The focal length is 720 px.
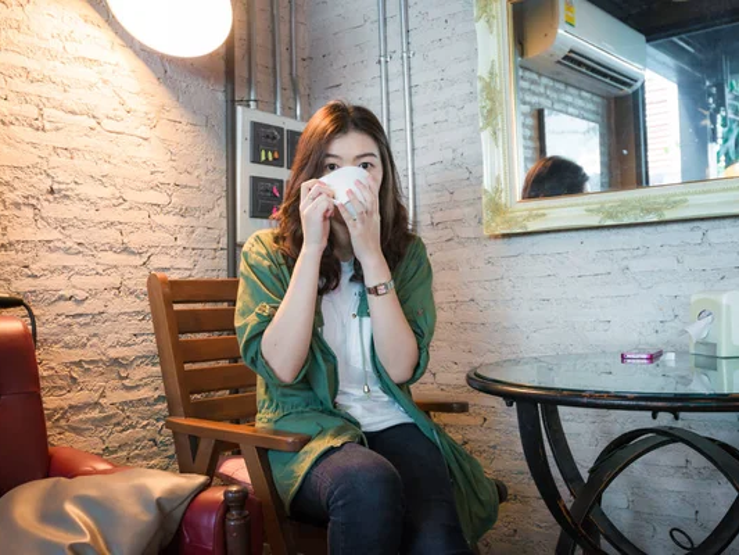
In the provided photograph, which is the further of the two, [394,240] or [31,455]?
[394,240]

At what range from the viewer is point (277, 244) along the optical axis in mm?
1744

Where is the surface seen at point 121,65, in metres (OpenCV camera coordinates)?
(-0.77, -0.66, 2.28)

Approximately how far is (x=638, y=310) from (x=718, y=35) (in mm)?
847

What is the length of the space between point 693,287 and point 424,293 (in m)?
0.92

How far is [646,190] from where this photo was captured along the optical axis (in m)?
2.21

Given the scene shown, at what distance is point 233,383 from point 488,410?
3.08 feet

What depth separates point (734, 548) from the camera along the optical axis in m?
2.12

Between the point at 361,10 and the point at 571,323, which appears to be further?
the point at 361,10

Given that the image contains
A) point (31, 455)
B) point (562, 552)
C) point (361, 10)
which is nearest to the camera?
point (31, 455)

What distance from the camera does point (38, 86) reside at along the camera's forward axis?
204cm

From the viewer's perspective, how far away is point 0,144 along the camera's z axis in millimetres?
1957

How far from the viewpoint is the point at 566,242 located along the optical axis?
2.41 metres

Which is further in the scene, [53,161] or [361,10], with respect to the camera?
[361,10]

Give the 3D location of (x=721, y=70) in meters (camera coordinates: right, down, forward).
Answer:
(1.02, -0.60, 2.08)

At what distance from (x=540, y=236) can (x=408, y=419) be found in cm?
103

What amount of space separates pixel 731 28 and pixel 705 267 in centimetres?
70

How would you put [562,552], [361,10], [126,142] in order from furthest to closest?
[361,10] → [126,142] → [562,552]

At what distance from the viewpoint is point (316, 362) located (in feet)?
5.35

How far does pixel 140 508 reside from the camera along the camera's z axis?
1313 millimetres

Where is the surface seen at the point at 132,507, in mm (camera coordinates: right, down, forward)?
(-425, 412, 1310)

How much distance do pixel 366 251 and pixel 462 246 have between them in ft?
3.50

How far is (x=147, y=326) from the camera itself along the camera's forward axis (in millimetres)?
2325
